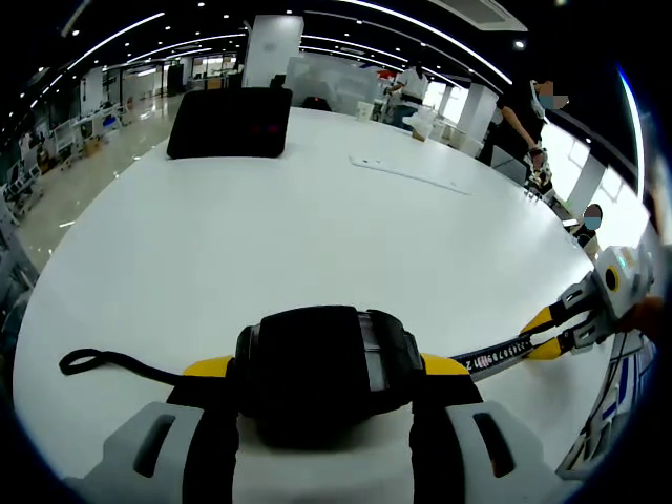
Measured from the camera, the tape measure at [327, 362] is 6.6 centimeters away.
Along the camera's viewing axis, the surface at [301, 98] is 87.1 centimeters out.
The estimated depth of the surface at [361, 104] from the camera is 73.2 centimeters.
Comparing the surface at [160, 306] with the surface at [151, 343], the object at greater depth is the surface at [160, 306].
